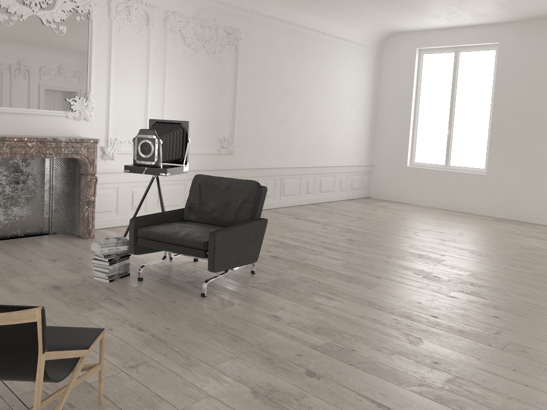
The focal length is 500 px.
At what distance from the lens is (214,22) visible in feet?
25.1

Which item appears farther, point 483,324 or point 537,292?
point 537,292

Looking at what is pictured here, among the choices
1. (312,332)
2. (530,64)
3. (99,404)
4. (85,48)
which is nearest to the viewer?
(99,404)

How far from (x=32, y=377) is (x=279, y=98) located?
297 inches

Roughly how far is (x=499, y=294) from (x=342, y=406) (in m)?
2.85

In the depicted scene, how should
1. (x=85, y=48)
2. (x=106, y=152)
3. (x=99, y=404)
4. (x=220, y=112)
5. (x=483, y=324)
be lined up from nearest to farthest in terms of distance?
(x=99, y=404), (x=483, y=324), (x=85, y=48), (x=106, y=152), (x=220, y=112)

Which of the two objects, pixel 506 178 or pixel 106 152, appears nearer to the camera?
pixel 106 152

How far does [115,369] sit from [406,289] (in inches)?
116

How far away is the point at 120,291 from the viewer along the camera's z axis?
443 cm

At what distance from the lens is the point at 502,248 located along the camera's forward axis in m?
7.06

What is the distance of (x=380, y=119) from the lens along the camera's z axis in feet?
37.8

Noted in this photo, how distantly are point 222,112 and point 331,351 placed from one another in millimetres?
5378

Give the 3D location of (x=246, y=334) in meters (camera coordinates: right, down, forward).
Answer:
(-0.19, 0.93, 3.69)

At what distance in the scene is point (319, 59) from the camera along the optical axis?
9.73 m

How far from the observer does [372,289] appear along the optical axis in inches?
193

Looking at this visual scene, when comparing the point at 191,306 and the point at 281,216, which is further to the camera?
the point at 281,216

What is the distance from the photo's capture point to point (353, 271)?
17.9 ft

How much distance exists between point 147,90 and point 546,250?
240 inches

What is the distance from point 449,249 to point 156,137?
164 inches

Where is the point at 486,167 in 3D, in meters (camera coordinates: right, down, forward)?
(4.34, -0.76, 10.12)

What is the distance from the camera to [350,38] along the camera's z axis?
10.4 meters

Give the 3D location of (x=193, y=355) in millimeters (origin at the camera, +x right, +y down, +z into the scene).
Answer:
(-516, 973, 3305)

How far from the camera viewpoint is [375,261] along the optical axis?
5.94 meters
